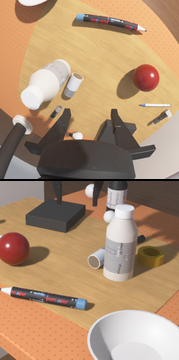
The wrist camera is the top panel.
Going by depth from the camera, is the battery at (73,85) the nearer one relative to the ball at (145,78)? (Y/N)

N.

Compute the depth of the marker at (109,21) in camera coordinates. Tell me briefly.

About 6.0 inches.

Which of the box at (108,134) and the pen at (157,105) is at the front, depth-wise? Tell me briefly.

The pen is the nearer one.

how far away is the bulb at (76,135) from the camera in this shot
Tell me briefly.

Somewhere near 11.7 inches.

Give an estimate of the distance between point (72,99) and the battery at (73,85). Tell me briefly.

Approximately 2.4 inches.

Estimate the camera's range to the bottle at (45,83). Tell me briefly.

The camera is 5.2 inches from the bottle at (45,83).

which one is more distant point (73,25) or point (103,112)
Tell me briefly.

Point (103,112) lies farther out.

If I'm looking through this camera, how far away is point (166,36)? Tell me briefly.

The depth is 6.3 inches.

